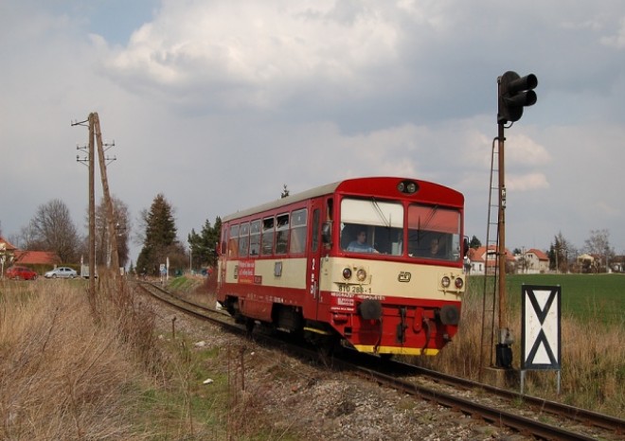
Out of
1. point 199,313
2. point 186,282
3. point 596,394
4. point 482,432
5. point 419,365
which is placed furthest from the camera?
point 186,282

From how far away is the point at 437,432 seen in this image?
7727 mm

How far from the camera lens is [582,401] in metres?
9.23

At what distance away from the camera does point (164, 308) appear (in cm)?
2792

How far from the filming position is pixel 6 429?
5.59 meters

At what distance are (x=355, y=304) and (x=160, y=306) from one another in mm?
19479

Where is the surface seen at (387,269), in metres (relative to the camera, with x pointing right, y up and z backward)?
(1.19, -0.77, -11.21)

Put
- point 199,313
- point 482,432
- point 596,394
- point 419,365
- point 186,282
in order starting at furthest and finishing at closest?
point 186,282 → point 199,313 → point 419,365 → point 596,394 → point 482,432

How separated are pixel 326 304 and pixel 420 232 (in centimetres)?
201

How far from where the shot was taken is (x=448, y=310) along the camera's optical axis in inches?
444

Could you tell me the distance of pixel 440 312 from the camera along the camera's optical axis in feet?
37.0

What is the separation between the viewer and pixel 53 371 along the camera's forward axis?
296 inches

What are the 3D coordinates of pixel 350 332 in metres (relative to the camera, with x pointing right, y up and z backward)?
(0.59, -1.74, -10.98)

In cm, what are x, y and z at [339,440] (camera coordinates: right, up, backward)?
(31, -251, -809)

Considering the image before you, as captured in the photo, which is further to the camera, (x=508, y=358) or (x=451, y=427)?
(x=508, y=358)

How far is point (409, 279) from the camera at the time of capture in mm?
11336

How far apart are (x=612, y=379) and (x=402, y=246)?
3618mm

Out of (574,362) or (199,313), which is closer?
(574,362)

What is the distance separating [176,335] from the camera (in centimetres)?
1772

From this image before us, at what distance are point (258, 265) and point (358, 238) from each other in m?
4.61

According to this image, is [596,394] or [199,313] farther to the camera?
[199,313]

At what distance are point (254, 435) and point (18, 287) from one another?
22.8ft

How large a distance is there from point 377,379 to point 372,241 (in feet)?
7.08
